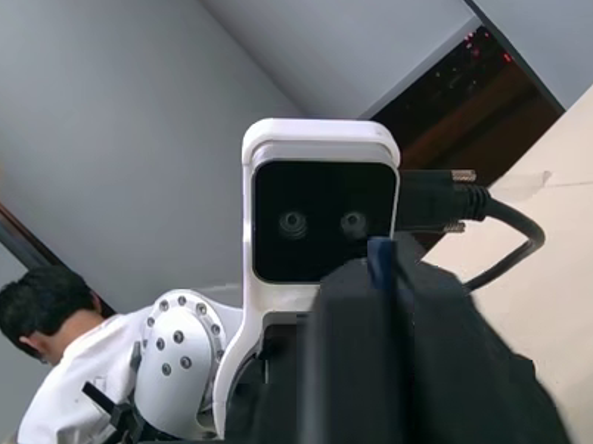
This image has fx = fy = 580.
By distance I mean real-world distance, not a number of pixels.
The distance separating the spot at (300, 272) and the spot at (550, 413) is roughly 113 millimeters.
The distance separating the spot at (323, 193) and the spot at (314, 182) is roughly 4 millimeters.
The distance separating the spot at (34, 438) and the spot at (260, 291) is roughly 1065 millimeters.
